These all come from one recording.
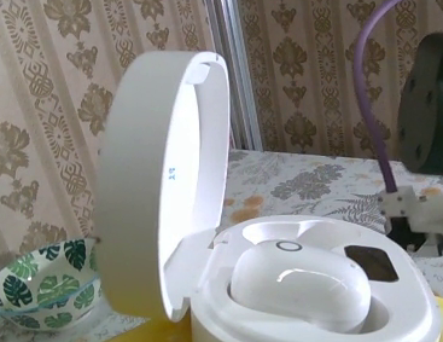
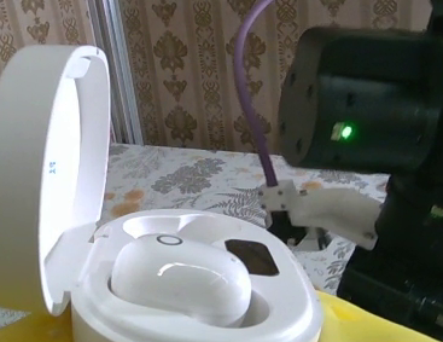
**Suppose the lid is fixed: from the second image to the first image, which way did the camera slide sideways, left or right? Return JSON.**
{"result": "left"}

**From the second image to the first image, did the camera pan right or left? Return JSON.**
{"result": "left"}

